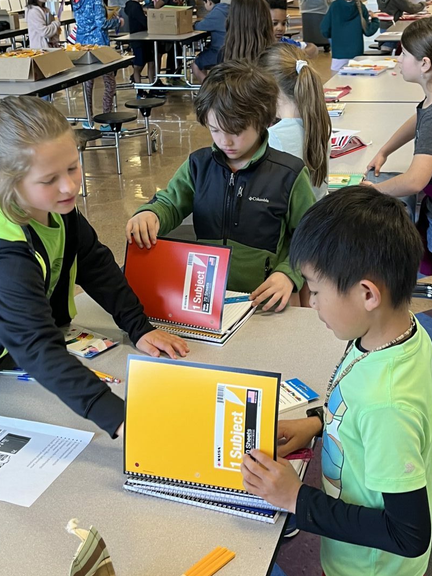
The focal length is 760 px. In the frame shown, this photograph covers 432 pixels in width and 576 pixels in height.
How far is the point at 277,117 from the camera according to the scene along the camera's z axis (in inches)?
113

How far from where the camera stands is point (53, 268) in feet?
6.11

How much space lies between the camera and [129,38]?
835cm

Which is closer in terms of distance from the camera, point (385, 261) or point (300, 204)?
point (385, 261)

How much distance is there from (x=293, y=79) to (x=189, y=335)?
1.22 metres

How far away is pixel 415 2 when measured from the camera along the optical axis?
9.17m

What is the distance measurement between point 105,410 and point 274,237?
953 mm

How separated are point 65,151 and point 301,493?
2.98 feet

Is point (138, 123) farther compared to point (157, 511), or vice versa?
point (138, 123)

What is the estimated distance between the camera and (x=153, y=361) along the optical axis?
4.63 ft

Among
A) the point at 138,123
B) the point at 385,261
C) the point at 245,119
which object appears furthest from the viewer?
the point at 138,123

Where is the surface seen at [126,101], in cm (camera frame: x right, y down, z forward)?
(-108, -224, 905)

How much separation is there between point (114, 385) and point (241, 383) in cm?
55

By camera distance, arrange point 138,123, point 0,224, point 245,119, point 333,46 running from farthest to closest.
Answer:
point 138,123 > point 333,46 > point 245,119 > point 0,224

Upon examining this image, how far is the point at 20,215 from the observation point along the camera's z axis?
1707mm

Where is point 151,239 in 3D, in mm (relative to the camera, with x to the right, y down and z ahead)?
(-172, -131, 2051)

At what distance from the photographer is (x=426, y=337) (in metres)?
1.33

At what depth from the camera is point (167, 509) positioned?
4.68 feet

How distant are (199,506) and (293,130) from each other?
5.67 ft

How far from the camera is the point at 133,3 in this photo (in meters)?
9.09

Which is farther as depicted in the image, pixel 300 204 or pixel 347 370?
pixel 300 204

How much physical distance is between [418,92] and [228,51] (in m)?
1.39

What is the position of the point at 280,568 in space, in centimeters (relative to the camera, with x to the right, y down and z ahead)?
(19, 83, 235)
